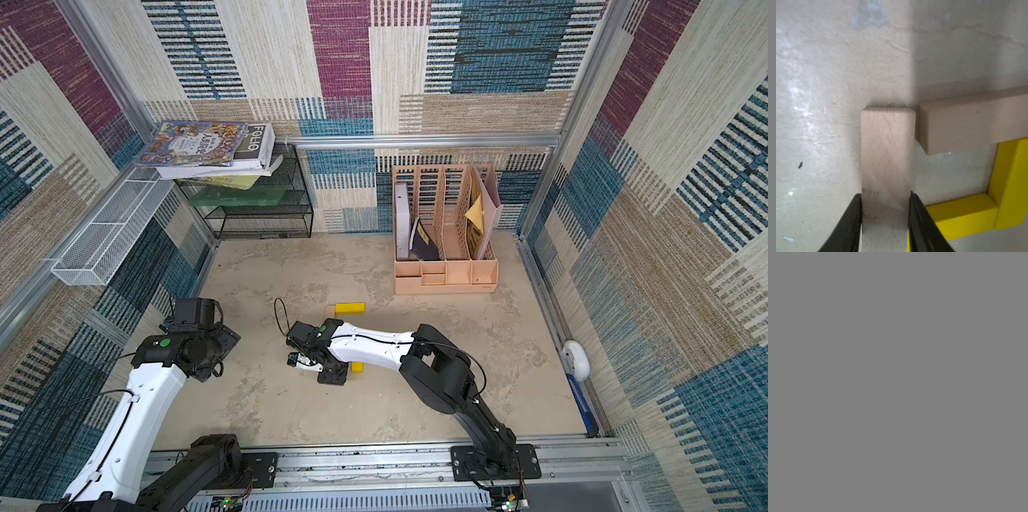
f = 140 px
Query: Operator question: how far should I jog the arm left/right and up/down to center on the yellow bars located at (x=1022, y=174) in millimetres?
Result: 103 to the right, 9 up
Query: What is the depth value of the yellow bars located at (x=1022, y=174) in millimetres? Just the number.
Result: 107
